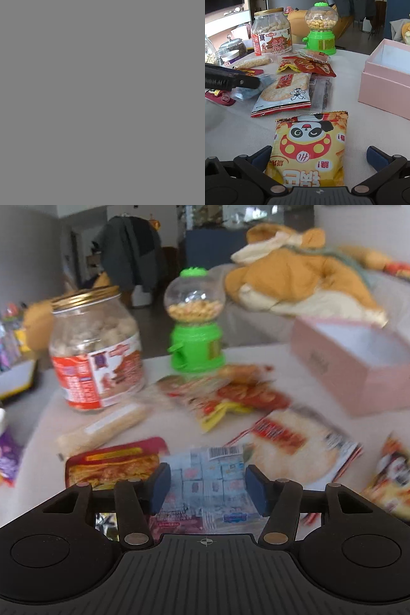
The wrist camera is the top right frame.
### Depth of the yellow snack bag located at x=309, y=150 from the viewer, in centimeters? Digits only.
12.2

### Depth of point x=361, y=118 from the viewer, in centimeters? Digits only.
18.4

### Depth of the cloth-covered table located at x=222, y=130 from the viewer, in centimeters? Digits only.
18.5

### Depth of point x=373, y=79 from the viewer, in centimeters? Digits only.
18.1

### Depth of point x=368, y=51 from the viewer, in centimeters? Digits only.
194.2

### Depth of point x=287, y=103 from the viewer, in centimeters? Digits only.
18.6

